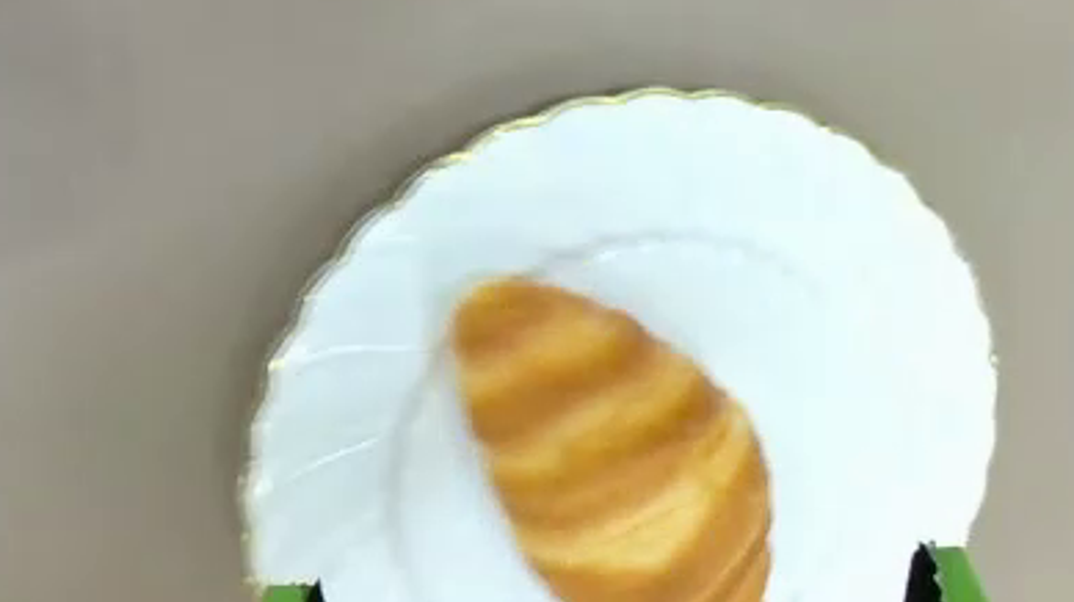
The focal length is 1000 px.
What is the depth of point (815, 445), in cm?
28.7
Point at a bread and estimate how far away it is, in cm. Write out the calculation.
Pixel: (628, 468)
Edges: (531, 562), (710, 382)
Size in the image = sqrt((710 - 531)**2 + (562 - 382)**2) = 254 px
True size ~ 6.4 cm
Distance = focal length * true size / size in the image = 1000 * 6.4 / 254 = 25.2 cm
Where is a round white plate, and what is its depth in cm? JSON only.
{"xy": [713, 214], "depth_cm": 25.7}
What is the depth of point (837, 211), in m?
0.26
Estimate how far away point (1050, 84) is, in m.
0.28
